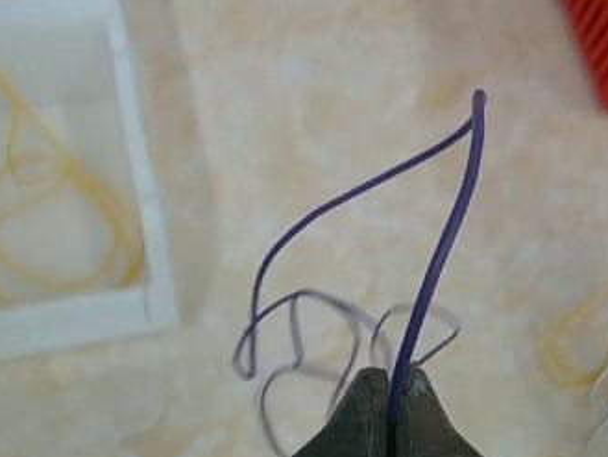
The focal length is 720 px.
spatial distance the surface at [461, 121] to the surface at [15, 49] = 29 centimeters
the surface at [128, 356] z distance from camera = 43 centimeters
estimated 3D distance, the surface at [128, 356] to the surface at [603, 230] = 33 centimeters
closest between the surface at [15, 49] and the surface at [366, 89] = The surface at [15, 49]
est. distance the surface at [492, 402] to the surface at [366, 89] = 24 centimeters
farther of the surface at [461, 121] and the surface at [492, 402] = The surface at [461, 121]
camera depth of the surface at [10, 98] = 47 centimeters
